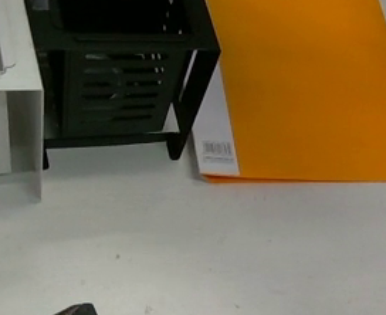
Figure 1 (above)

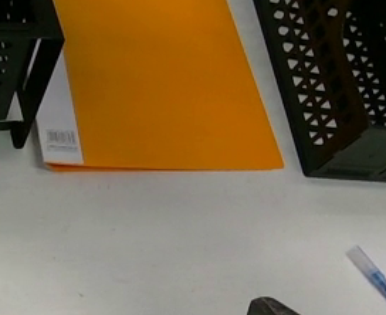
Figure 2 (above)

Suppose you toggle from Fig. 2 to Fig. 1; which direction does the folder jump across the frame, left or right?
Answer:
right
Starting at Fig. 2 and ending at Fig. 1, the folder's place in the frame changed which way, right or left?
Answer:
right
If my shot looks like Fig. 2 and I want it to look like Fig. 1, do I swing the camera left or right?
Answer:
left
